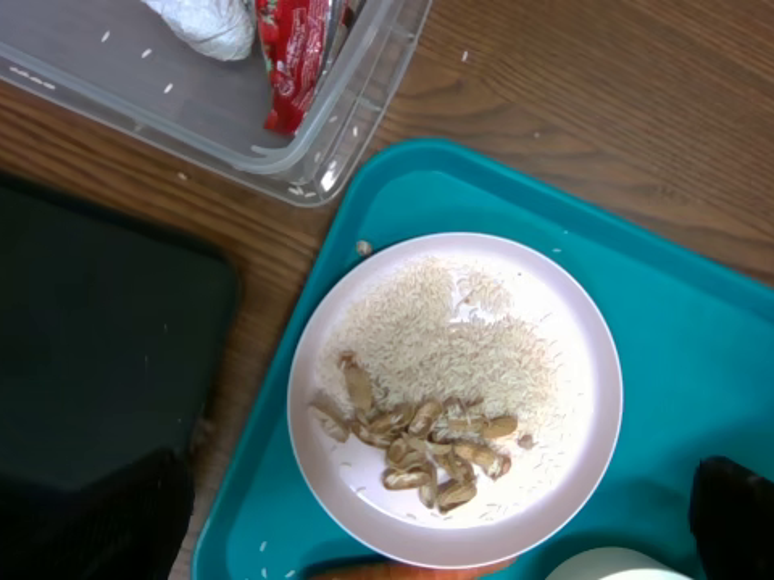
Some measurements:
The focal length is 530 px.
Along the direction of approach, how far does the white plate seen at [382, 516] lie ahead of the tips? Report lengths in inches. 5.5 inches
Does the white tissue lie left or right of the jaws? Left
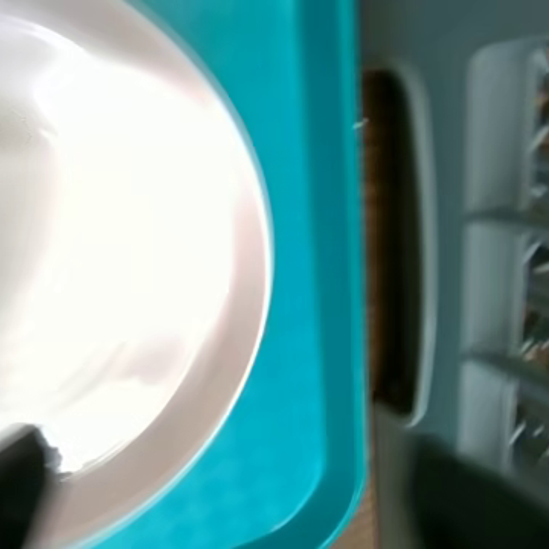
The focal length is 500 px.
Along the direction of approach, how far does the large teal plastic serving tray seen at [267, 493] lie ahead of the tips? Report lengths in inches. 3.7 inches
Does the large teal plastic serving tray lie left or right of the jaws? Right
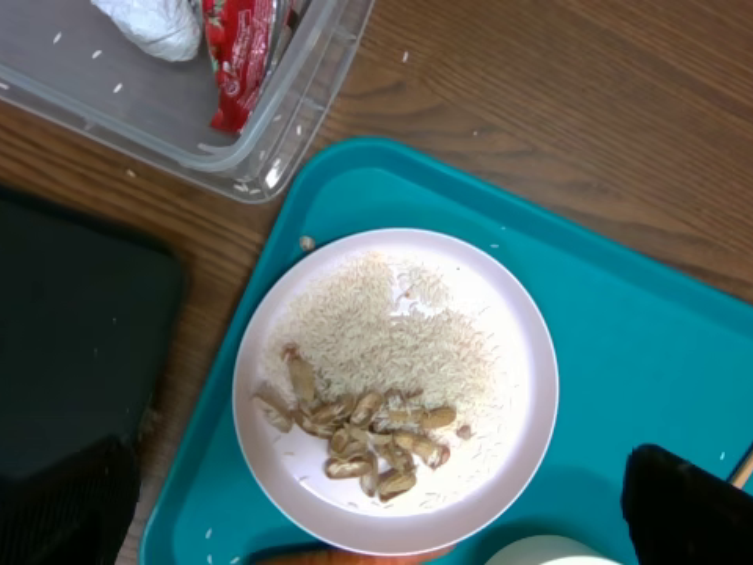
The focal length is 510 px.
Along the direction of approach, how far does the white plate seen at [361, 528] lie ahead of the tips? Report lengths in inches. 5.2 inches
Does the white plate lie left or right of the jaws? Left
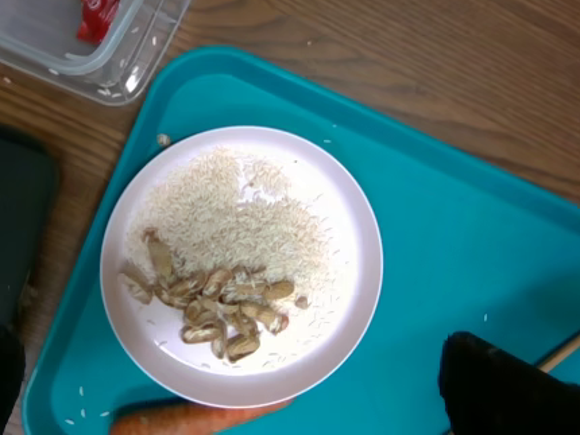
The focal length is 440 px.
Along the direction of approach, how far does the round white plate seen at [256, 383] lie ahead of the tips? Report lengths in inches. 5.6 inches
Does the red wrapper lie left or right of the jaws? Left
